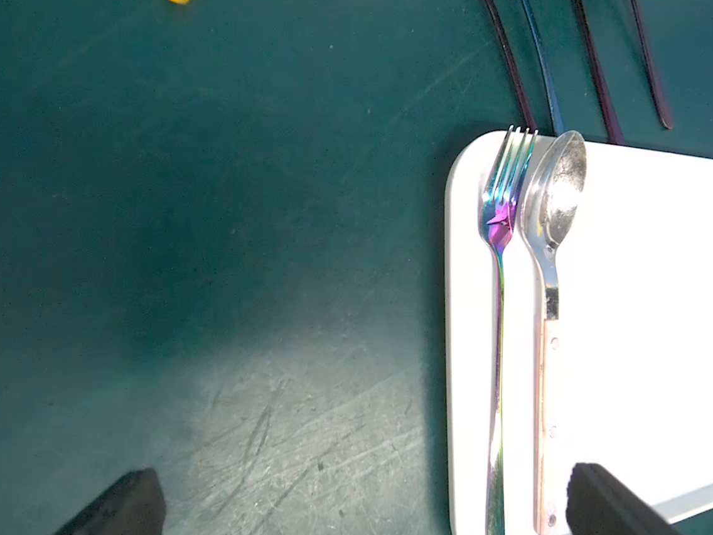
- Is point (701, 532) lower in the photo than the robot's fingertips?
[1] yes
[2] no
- 1
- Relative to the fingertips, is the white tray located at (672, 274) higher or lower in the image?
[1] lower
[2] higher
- 2
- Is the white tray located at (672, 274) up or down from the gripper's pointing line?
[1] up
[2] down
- 2
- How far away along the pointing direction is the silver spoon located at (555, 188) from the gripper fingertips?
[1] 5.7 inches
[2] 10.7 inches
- 1
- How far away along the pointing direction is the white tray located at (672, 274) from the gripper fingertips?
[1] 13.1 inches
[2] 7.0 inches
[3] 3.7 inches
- 2
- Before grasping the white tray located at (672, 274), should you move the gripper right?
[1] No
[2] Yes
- 2
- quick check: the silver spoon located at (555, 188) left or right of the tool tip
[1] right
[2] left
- 1
